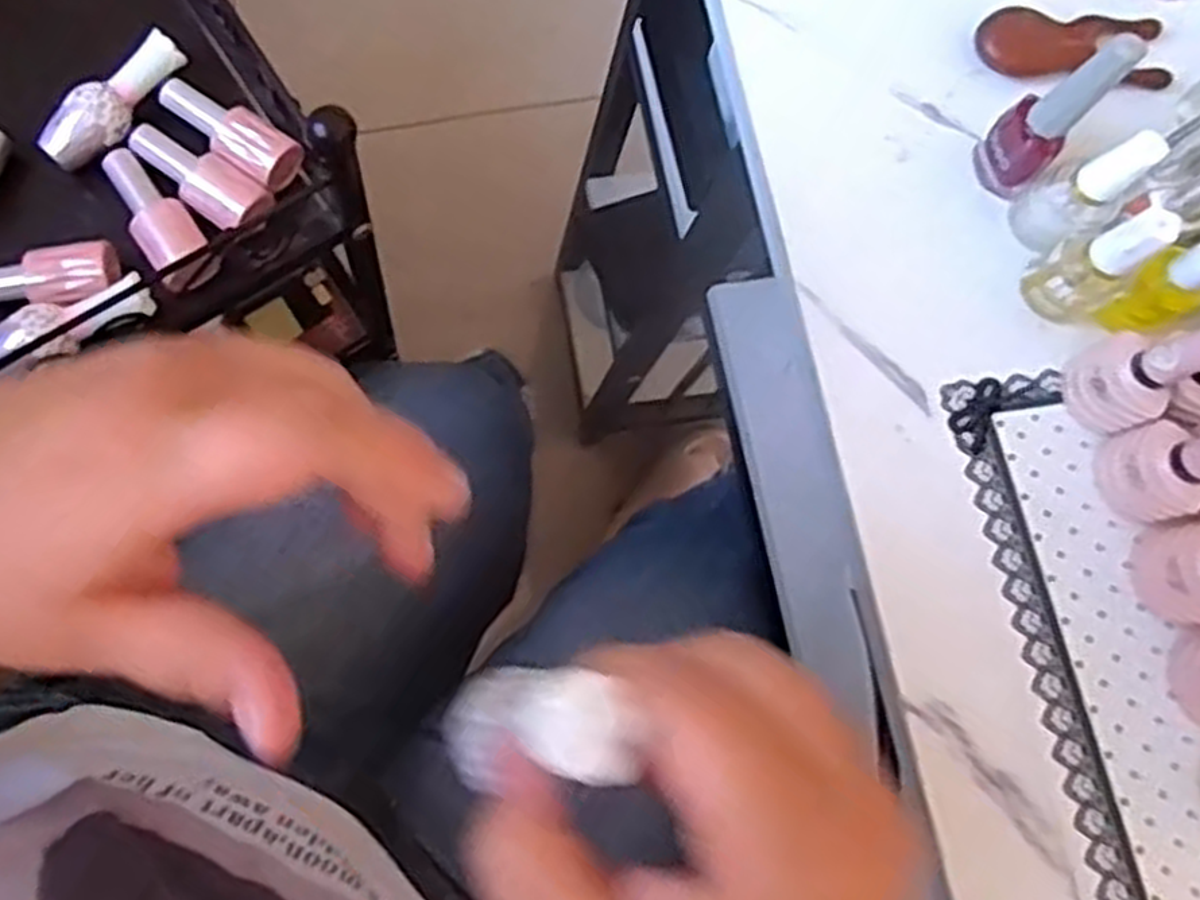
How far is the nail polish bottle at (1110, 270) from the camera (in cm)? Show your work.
Opposite edges: (1035, 312), (1165, 208)
True size ≈ 6.8 cm
Size in the image = √((1165 − 1035)² + (312 − 208)²) = 166 px
Focal length ≈ 990 px
Distance from the camera = focal length × true size ÷ size in the image = 990 × 6.8 ÷ 166 = 40.6 cm
